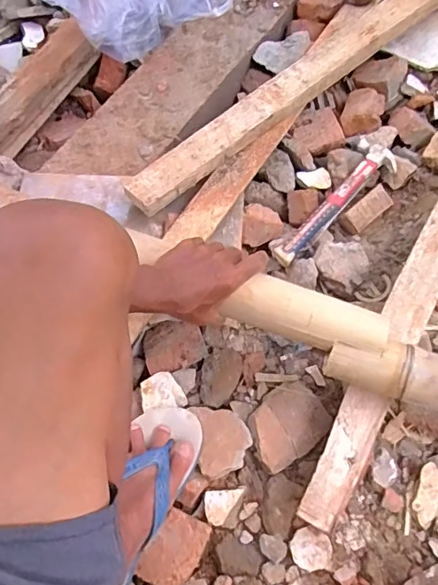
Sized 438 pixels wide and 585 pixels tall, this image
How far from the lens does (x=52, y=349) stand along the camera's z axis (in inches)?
12.51

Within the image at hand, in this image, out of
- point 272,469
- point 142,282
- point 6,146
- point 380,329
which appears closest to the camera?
point 142,282

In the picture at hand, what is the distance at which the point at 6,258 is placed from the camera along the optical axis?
29.7 centimetres

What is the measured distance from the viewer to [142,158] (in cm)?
83.1

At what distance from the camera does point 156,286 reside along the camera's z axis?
1.698 feet

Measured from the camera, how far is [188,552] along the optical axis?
585 mm

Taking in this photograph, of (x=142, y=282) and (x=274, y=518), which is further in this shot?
(x=274, y=518)

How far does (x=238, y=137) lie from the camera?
779 millimetres

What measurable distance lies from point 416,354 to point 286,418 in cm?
19.2

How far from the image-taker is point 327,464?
0.585 m

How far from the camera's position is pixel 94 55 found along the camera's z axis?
908 millimetres

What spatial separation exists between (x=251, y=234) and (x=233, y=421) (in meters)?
0.303

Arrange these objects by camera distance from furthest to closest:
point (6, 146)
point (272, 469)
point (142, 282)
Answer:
point (6, 146)
point (272, 469)
point (142, 282)

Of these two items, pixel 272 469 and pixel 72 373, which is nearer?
pixel 72 373

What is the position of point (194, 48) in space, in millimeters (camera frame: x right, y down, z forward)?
(-47, -463, 940)

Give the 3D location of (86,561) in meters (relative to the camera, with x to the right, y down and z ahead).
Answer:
(-0.097, 0.196, 0.368)

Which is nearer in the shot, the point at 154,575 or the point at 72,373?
the point at 72,373

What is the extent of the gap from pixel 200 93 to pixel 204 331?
442 mm

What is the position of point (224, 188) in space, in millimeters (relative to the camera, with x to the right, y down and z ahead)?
(9, -164, 779)

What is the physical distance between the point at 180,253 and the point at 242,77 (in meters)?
0.541

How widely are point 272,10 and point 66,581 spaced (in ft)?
3.378

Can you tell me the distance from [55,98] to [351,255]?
1.933ft

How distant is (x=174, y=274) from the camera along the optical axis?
20.94 inches
